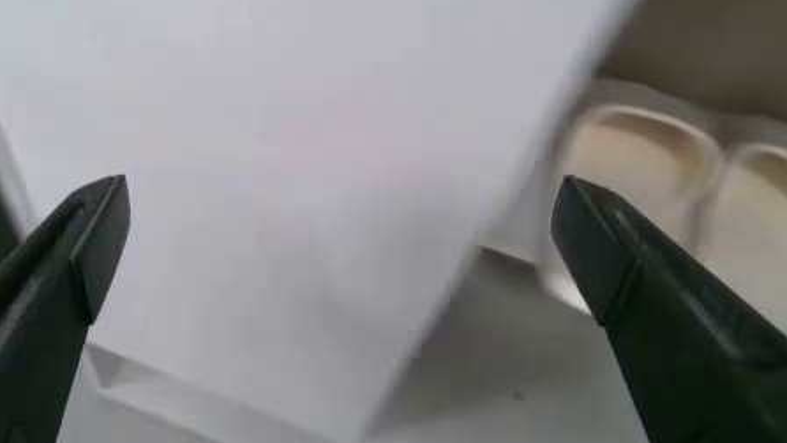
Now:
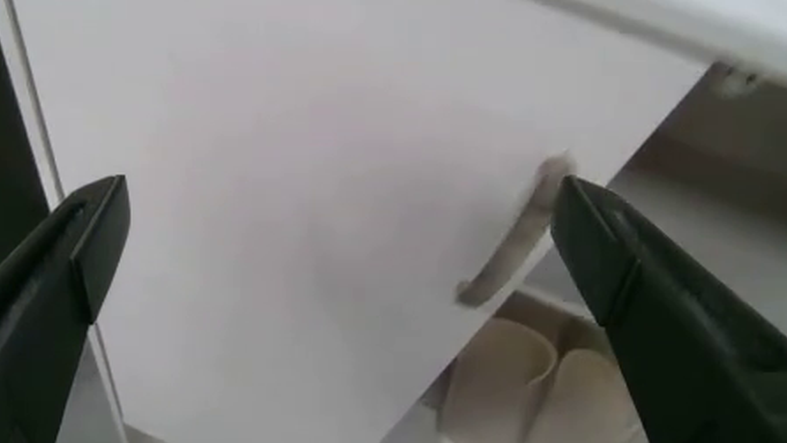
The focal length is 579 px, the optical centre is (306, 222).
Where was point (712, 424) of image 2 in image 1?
on the gripper
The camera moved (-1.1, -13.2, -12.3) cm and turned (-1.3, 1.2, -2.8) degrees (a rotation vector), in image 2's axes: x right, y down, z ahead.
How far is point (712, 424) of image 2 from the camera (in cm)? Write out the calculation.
Match in image 1: it moves with the camera, so can't triangulate
Depth ~ 8.1 cm
